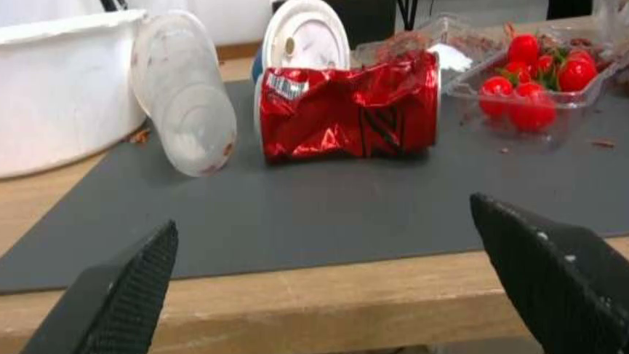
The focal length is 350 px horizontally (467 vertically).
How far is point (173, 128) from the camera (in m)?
0.26
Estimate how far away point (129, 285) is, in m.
0.09
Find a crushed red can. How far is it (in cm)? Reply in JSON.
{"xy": [376, 110], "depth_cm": 25.9}
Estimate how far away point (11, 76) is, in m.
0.28
